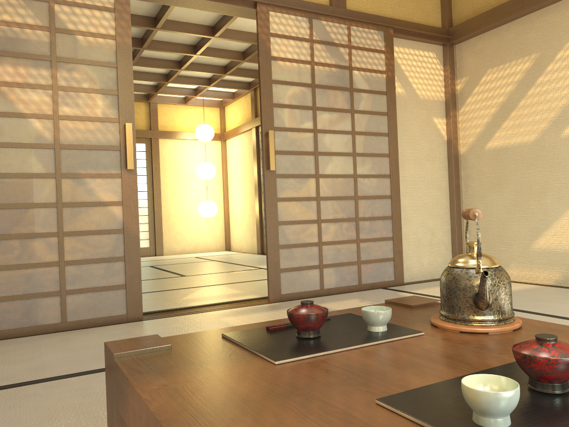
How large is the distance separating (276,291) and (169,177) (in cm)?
625

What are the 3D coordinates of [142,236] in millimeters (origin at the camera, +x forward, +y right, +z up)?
(9195, -2649, -420)

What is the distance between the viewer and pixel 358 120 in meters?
4.14

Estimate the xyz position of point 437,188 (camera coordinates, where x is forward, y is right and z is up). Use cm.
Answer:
(468, 145, 24)

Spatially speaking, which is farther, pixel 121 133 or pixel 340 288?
pixel 340 288

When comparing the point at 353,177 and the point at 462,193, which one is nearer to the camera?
the point at 353,177

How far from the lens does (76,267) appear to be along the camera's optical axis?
10.1 feet

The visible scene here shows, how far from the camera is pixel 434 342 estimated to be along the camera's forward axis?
1.10m

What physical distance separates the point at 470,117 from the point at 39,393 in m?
4.16

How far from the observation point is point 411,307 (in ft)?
4.92

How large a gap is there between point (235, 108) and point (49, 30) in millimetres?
6526

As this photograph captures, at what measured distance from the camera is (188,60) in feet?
23.1

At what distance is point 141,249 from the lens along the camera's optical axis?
9154 mm

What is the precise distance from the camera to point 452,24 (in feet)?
15.6

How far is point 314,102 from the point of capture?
3.93 meters

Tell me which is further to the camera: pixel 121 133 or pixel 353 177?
pixel 353 177

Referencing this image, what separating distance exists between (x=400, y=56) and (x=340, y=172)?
1.33 m

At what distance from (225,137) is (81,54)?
6.69 meters

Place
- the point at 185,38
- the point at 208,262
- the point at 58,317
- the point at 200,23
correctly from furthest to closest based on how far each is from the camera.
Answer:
the point at 208,262 > the point at 185,38 > the point at 200,23 > the point at 58,317

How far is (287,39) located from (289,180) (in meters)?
1.11

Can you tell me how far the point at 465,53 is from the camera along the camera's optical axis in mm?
4661

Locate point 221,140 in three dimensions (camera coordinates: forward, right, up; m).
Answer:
(9.90, -1.27, 1.47)

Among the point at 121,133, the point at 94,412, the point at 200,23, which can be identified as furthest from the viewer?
the point at 200,23
